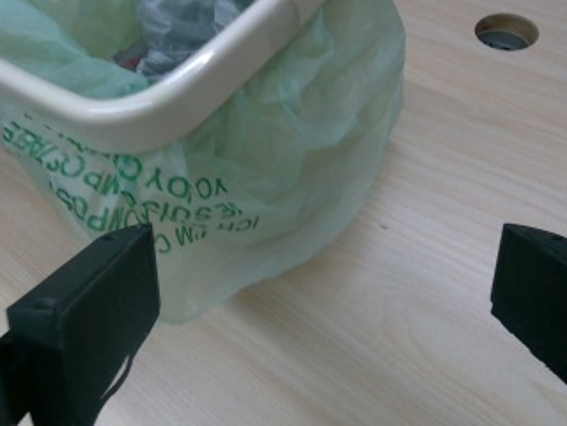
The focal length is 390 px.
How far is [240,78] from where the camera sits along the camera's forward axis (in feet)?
0.430

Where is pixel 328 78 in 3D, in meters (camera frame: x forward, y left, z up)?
(0.172, -0.020, 0.060)

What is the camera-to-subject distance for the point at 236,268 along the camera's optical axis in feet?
0.626

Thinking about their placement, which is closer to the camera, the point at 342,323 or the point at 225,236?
the point at 225,236

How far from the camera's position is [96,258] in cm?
7.5

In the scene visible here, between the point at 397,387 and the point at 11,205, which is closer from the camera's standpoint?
the point at 397,387

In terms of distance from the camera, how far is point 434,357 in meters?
0.204

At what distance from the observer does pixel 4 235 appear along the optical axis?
0.927 ft

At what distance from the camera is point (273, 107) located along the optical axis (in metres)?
0.150

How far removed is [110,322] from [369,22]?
17.8cm

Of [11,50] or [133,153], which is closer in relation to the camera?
[133,153]

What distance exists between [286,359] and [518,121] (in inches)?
9.07

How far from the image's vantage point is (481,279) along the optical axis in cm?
22.0

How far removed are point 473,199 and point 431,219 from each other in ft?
0.104

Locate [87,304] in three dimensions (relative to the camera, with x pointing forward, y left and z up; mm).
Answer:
(66, 34, -16)

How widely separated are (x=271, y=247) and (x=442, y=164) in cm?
14.0

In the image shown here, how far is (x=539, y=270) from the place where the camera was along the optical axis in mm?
79

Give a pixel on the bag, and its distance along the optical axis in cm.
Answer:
(271, 169), 16.3 cm
